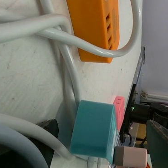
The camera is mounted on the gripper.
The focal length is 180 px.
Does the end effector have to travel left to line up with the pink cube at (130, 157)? Nope.
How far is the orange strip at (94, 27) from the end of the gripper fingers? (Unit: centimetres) About 8.5 cm.
